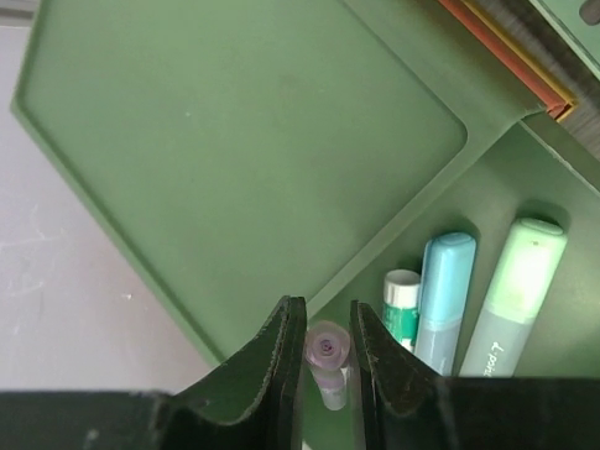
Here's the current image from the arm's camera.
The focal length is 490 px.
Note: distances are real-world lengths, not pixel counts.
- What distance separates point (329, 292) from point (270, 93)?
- about 8.0 centimeters
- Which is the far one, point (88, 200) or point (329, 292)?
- point (88, 200)
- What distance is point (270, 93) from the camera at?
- about 18.7 centimeters
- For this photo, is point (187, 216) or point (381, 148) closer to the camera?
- point (381, 148)
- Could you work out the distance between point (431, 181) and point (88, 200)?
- about 18.4 centimeters
